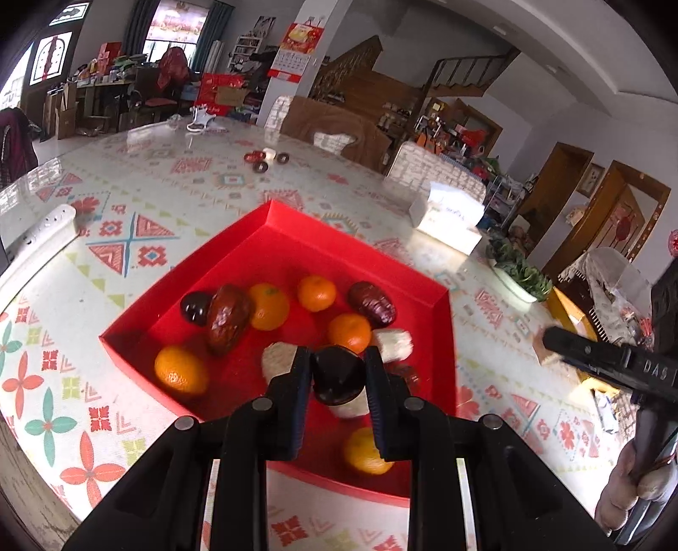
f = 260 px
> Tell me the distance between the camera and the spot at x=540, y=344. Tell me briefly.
Somewhere near 14.7 centimeters.
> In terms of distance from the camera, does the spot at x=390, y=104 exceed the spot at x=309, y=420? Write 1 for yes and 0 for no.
1
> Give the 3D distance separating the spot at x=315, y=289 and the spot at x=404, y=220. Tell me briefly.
Close to 34.5 centimeters.
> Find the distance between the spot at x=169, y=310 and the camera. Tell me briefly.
Approximately 17.1 centimeters.
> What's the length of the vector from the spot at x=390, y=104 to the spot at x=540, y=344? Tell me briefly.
Close to 411.6 centimeters.
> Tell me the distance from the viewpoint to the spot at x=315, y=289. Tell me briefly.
Close to 21.4 centimeters.
